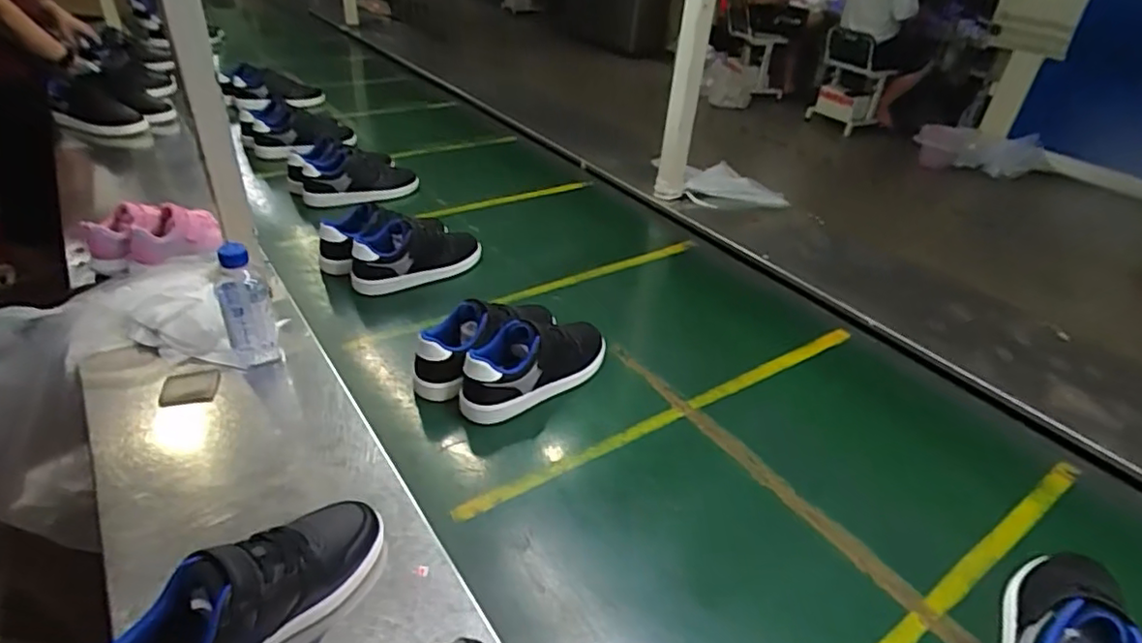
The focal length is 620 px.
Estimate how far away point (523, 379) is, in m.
0.79
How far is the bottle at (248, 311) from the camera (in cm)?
76.4
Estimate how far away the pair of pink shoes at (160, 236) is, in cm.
90.2
